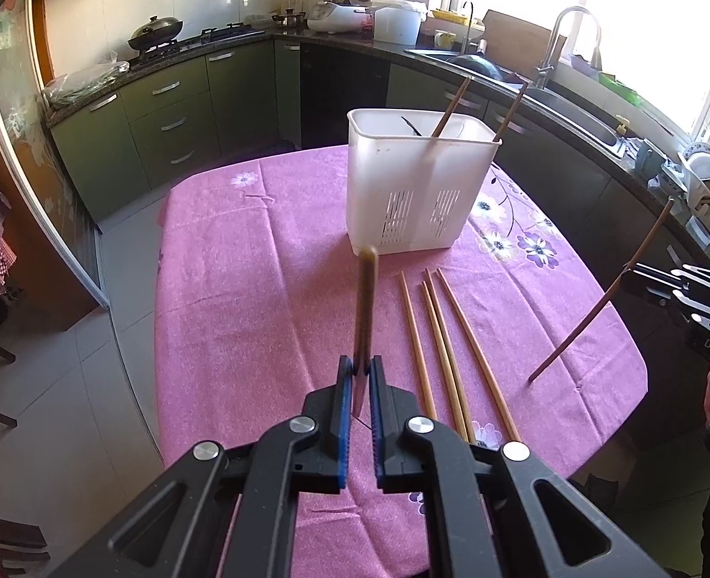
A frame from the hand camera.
### Is pixel (x=130, y=189) less than 300 cm away from where the picture was taken?
a. Yes
b. No
a. Yes

### Is pixel (x=567, y=93) less than 200 cm away from where the picture was taken?
a. No
b. Yes
b. Yes

### Is pixel (x=139, y=332) less than 40 cm away from where the picture was taken?
a. Yes
b. No
b. No

### Is pixel (x=369, y=543) less than 10 cm away from where the picture was taken?
a. No
b. Yes
a. No

### Is pixel (x=405, y=191) less than 10 cm away from where the picture was taken?
a. No
b. Yes
a. No

### Is pixel (x=476, y=299) less than 16 cm away from where the picture was taken?
a. No
b. Yes
a. No

### Along the viewing direction, how far away is pixel (x=367, y=459)?
a. 14.1 cm
b. 22.9 cm
c. 60.6 cm
d. 37.3 cm
b. 22.9 cm

### Judging from the image, how far is pixel (x=130, y=189) from pixel (x=369, y=543)?
a. 185.4 cm
b. 275.9 cm
a. 185.4 cm

